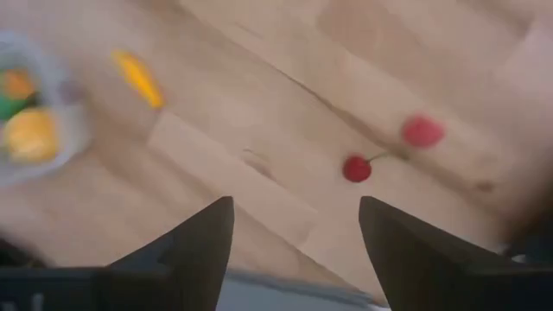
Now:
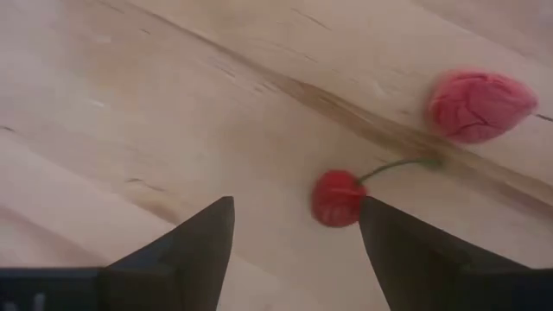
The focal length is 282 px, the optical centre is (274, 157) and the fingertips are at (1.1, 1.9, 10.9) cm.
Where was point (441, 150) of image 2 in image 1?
[406, 150]
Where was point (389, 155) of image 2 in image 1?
[380, 149]
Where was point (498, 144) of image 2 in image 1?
[432, 151]
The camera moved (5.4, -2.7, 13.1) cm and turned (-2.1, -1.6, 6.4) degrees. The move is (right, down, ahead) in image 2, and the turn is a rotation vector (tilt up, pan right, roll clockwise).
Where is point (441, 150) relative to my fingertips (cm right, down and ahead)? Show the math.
Match in image 1: (406, 150)
Lens distortion: small
Without the rotation = (406, 150) rotated by (2.1, 1.6, -6.4) degrees = (414, 124)
Shift in x = 414 - 441 = -27 px
Pixels from centre = 414 - 274 = 140 px
Depth = (focal length · move right - pixels from centre · move ahead) / shift = (282 · 5.4 - 140 · 13.1) / (-27) = (1522.8 - 1834) / (-27) = -311.2 / (-27) = 11.5 cm
Right of the camera = (x - centre x) · depth / focal length = (441 - 274) · 11.5 / 282 = 6.8 cm
Down from the camera = (y - centre y) · depth / focal length = (150 - 157) · 11.5 / 282 = -0.3 cm
Offset = (right, down, depth) - fingertips = (6.8, -0.3, 11.5) - (1.1, 1.9, 10.9) = (5.7, -2.2, 0.6) cm
Between the fingers? no
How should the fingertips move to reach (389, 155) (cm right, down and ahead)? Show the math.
Match in image 1: (380, 149)
Lens distortion: small
Without the rotation = (380, 149) rotated by (2.1, 1.6, -6.4) degrees = (387, 126)
Shift in y = 126 - 155 = -29 px
Pixels from centre = 126 - 157 = -31 px
Depth = (focal length · move down - pixels from centre · move ahead) / shift = (282 · (-2.7) - (-31) · 13.1) / (-29) = (-761.4 - (-406.1)) / (-29) = -355.3 / (-29) = 12.3 cm
Right of the camera = (x - centre x) · depth / focal length = (389 - 274) · 12.3 / 282 = 5.0 cm
Down from the camera = (y - centre y) · depth / focal length = (155 - 157) · 12.3 / 282 = -0.1 cm
Offset = (right, down, depth) - fingertips = (5.0, -0.1, 12.3) - (1.1, 1.9, 10.9) = (3.9, -2.0, 1.4) cm
Between the fingers? no
